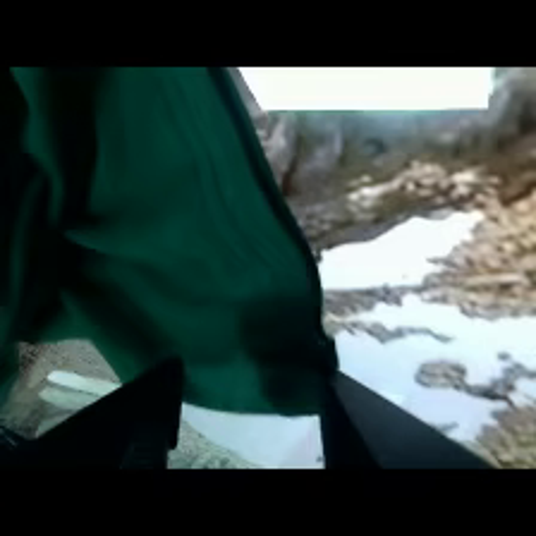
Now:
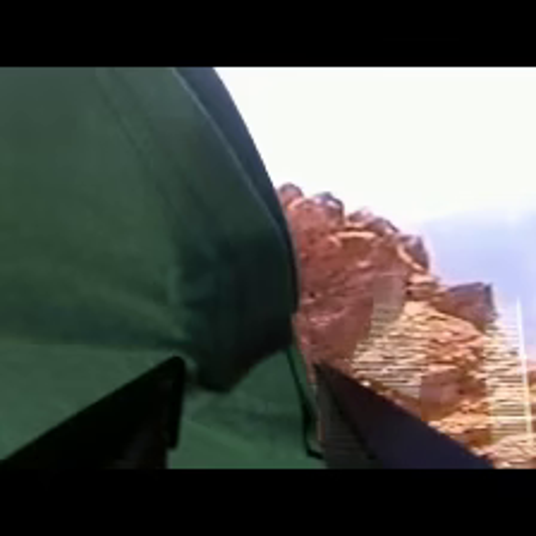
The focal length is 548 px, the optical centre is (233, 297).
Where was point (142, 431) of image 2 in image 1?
on the gripper
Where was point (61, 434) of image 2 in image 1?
on the gripper
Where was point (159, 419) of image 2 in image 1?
on the gripper
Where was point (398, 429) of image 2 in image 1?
on the gripper
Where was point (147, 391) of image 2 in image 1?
on the gripper
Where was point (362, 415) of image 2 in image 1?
on the gripper
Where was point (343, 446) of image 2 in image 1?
on the gripper
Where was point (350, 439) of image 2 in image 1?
on the gripper
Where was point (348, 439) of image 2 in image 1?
on the gripper
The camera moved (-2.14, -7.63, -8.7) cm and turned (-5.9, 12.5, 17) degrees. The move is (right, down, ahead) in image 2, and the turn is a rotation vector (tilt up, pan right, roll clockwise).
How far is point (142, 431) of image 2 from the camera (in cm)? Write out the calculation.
Same point in image 1: it moves with the camera, so can't triangulate
Depth ≈ 14.5 cm
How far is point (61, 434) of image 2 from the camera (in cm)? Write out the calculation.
Same point in image 1: it moves with the camera, so can't triangulate
Depth ≈ 13.3 cm
